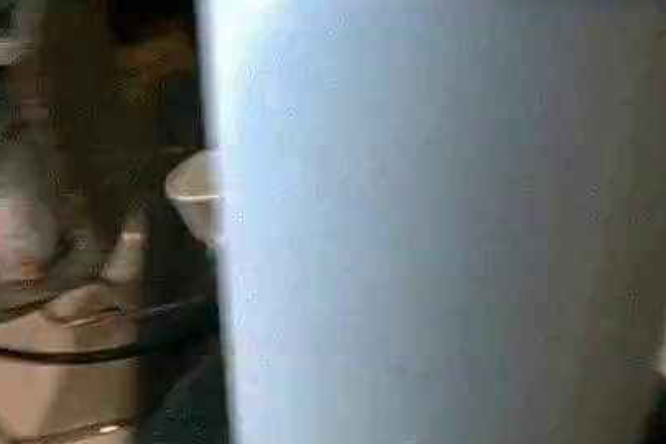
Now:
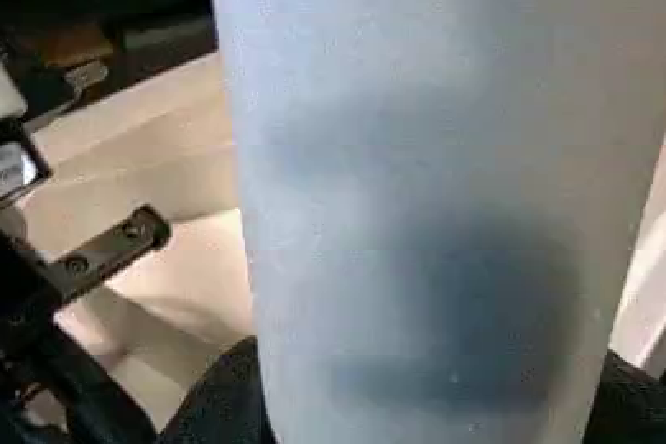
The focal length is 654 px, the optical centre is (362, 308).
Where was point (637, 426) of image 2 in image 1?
on the gripper
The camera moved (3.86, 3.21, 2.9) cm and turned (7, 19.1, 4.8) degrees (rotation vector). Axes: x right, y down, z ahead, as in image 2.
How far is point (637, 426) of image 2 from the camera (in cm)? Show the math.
Same point in image 1: it moves with the camera, so can't triangulate
Depth ≈ 7.2 cm
